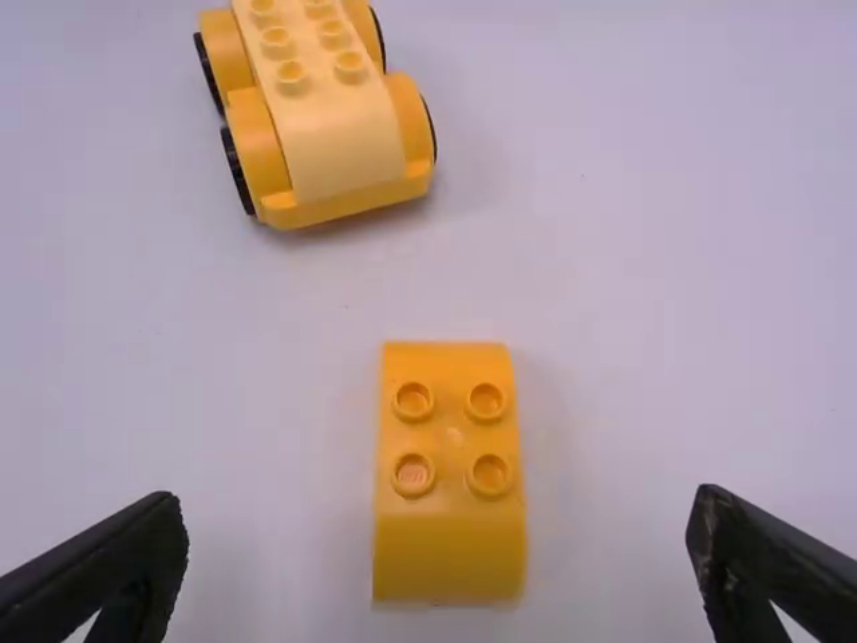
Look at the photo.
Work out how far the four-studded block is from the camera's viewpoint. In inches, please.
4 inches
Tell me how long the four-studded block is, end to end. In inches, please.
2 inches
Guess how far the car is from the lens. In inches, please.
5 inches
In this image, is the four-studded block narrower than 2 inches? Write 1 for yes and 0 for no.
1
